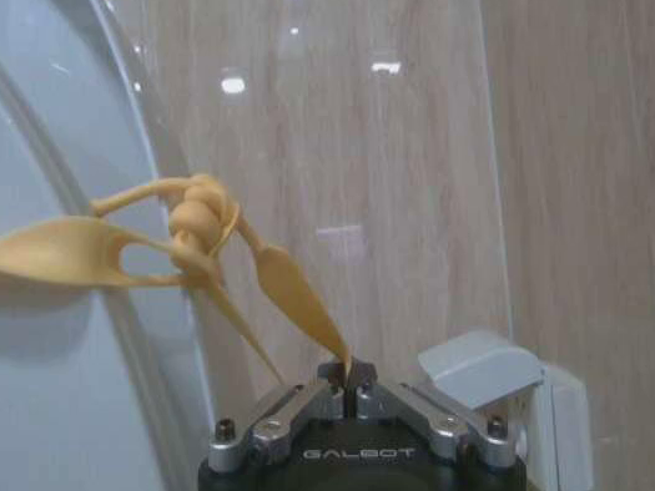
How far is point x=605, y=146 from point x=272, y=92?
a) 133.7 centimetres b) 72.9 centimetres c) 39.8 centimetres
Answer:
c) 39.8 centimetres
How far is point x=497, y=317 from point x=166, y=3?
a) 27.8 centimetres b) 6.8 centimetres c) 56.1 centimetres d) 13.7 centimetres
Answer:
c) 56.1 centimetres
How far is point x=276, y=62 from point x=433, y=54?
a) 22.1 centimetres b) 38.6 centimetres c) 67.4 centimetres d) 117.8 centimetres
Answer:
a) 22.1 centimetres
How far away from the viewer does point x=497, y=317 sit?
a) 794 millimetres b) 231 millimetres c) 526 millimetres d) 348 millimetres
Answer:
c) 526 millimetres
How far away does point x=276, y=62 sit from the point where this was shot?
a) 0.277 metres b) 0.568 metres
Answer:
b) 0.568 metres
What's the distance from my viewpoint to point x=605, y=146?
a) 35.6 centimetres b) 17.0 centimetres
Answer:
a) 35.6 centimetres
